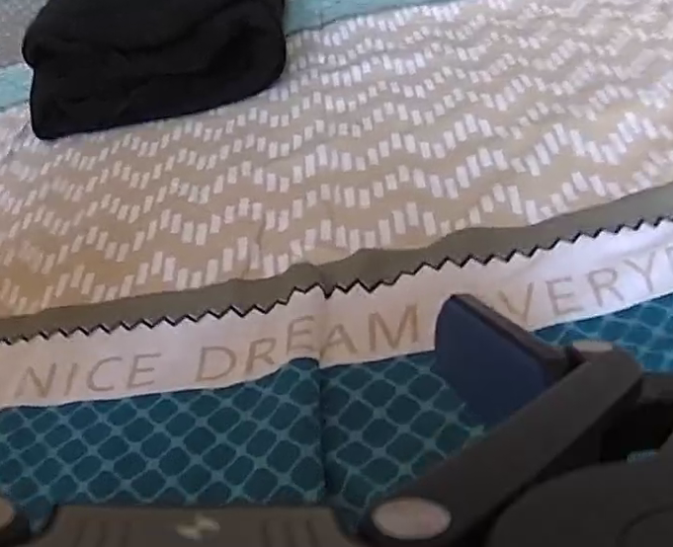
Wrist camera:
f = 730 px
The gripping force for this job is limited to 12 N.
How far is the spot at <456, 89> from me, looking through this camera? 40.1cm.
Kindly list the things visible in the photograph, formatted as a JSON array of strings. ["folded black cloth item", "patterned fabric with printed lettering", "dark gripper with a blue pad"]
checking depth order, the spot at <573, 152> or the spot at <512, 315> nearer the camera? The spot at <512, 315>.
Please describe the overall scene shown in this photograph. A patterned fabric with beige, white and teal sections is spread out beneath the gripper, and a band of printed lettering runs across it. A folded black cloth item rests on the fabric toward the upper left. Dark parts of the gripper, including a finger with a blue pad, are visible along the lower edge and right side.
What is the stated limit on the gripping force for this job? The gripping force is limited to 12 N.
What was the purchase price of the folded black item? The photograph cannot show its price.
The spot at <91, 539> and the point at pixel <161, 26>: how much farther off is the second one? 36.8cm.
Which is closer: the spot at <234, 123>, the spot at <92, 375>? The spot at <92, 375>.
